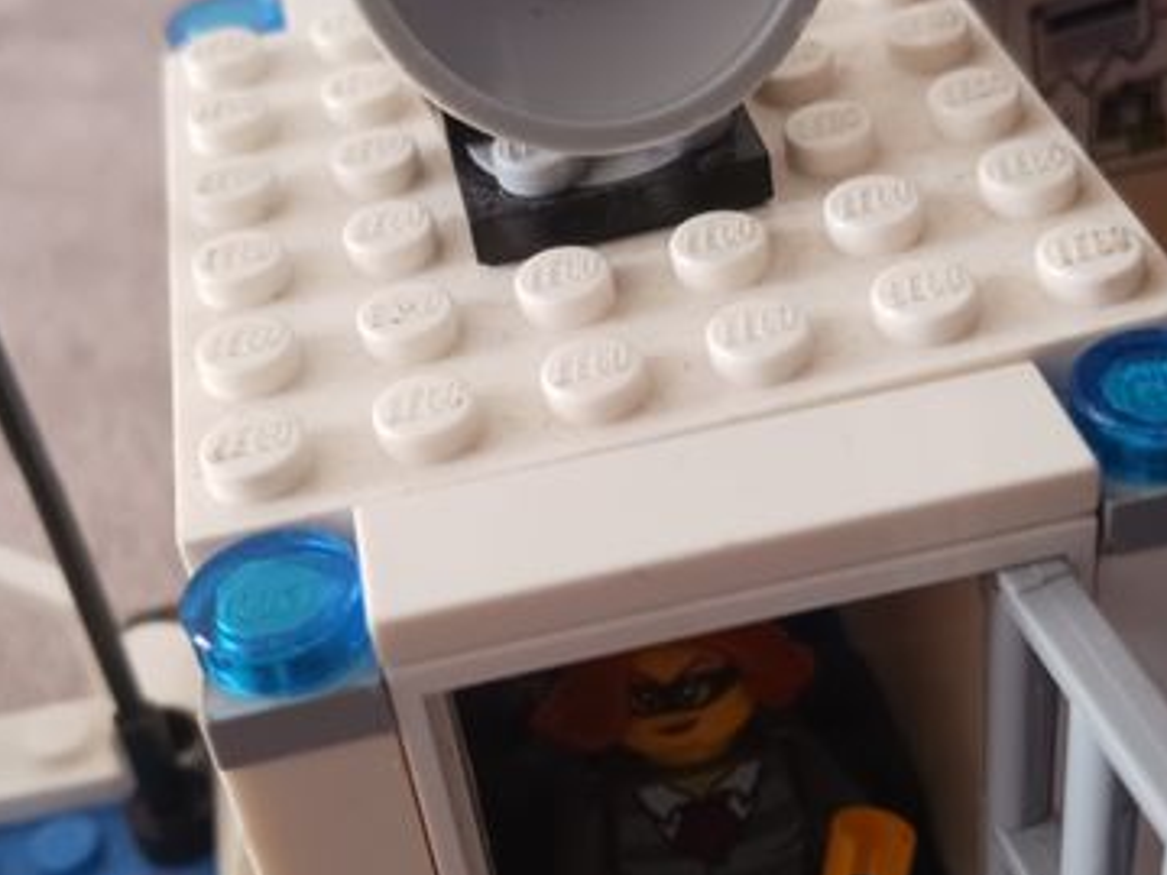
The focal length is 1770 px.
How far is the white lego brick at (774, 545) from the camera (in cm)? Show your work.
Endpoints: (368, 610), (1091, 456)
Real size ≈ 3.3 cm
Size in pixels = √((1091 - 368)² + (610 - 456)²) = 739 px
Distance from the camera = focal length · real size / size in pixels = 1770 · 3.3 / 739 = 7.9 cm
